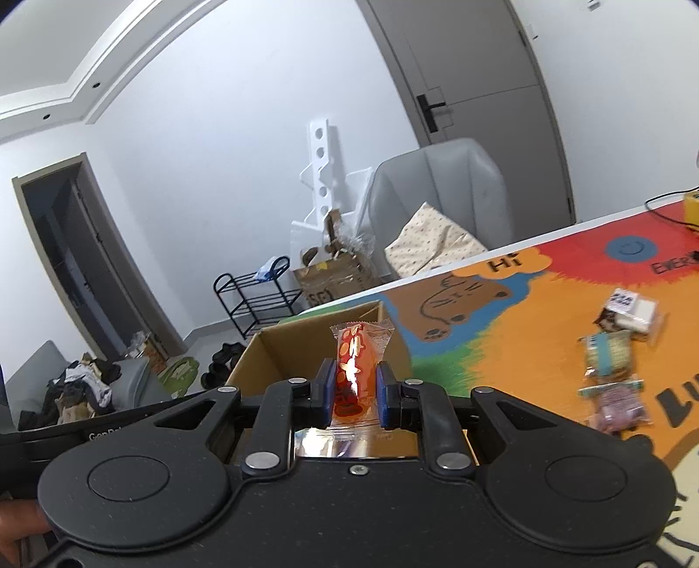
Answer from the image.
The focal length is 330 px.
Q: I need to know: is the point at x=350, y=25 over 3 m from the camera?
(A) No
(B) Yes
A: (A) No
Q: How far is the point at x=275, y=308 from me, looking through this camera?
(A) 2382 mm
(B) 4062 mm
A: (A) 2382 mm
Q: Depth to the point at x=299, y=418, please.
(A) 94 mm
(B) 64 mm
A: (A) 94 mm
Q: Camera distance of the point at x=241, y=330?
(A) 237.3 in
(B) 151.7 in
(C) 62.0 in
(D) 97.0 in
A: (D) 97.0 in
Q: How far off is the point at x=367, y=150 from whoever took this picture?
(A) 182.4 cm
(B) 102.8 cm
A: (A) 182.4 cm
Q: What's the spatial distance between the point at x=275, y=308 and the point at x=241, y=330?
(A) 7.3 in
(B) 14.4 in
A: (B) 14.4 in
